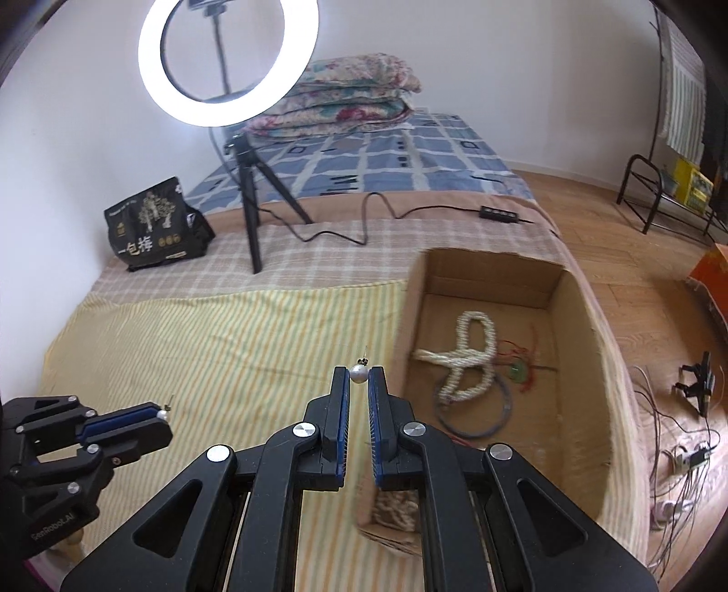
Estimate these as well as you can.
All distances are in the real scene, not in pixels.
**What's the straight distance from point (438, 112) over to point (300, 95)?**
30.4 inches

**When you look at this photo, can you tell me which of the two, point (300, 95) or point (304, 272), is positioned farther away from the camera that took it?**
point (300, 95)

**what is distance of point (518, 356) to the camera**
9.3 inches

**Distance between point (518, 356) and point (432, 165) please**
22.0 inches

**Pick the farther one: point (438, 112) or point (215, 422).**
point (438, 112)

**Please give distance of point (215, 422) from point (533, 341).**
12.9 inches

